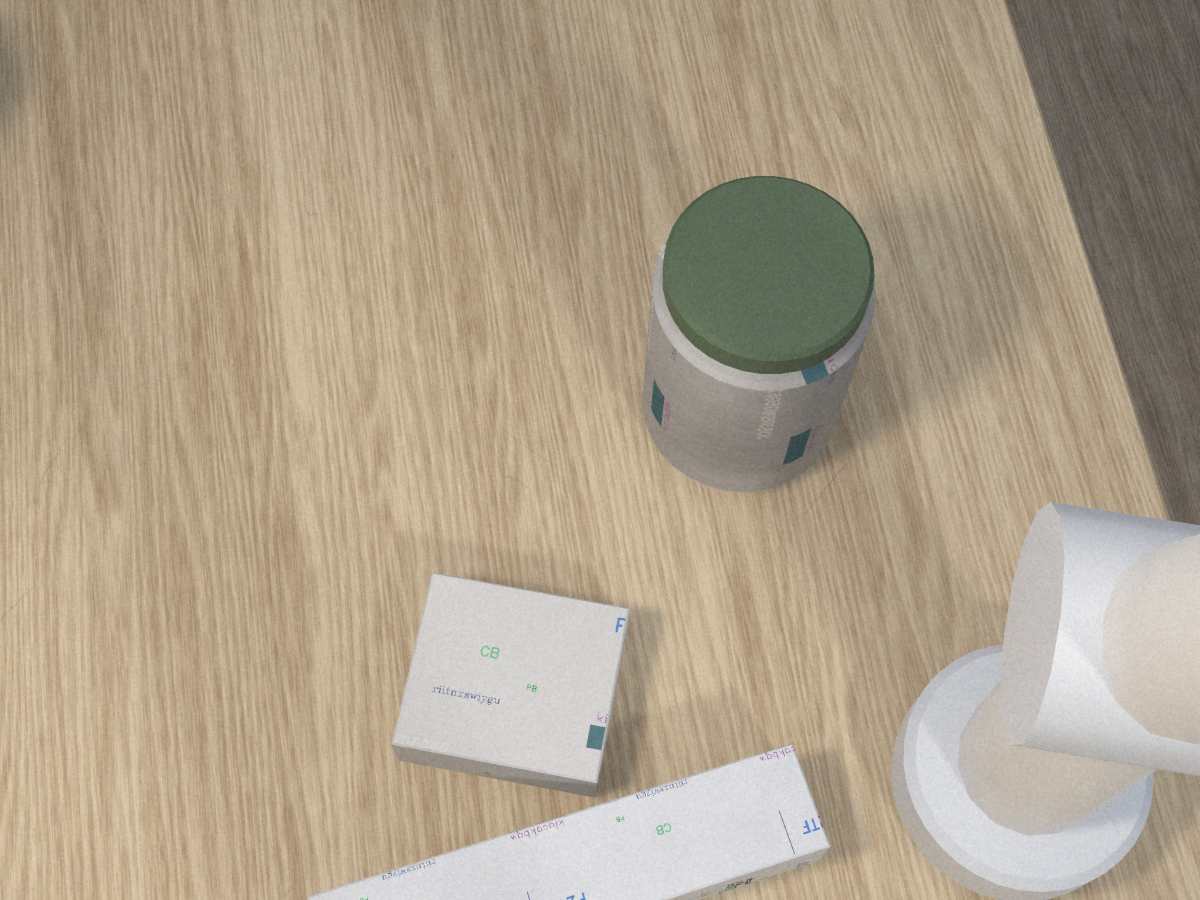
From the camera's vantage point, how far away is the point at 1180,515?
1713 millimetres

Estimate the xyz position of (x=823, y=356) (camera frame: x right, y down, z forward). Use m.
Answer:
(0.082, -0.034, 0.620)

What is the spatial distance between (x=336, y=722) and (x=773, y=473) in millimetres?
208

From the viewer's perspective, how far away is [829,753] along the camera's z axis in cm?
68.5

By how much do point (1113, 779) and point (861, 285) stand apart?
0.646 ft

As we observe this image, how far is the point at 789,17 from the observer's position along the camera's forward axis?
0.826 meters

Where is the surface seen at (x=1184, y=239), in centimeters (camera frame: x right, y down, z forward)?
(63.8, -23.0, 183.9)

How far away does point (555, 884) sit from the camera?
2.064ft

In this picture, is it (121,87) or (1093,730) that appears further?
(121,87)

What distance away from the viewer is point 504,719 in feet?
2.158

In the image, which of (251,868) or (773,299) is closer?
(773,299)

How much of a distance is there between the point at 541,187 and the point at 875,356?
0.174m

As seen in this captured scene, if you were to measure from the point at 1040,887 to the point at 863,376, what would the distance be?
0.770ft

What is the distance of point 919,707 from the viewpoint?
659 mm

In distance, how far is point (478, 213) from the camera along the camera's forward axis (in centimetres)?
78.1

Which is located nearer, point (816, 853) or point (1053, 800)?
point (1053, 800)

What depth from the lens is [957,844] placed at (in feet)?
2.089

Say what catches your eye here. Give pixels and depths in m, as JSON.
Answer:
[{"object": "box", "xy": [512, 684], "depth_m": 0.663}]
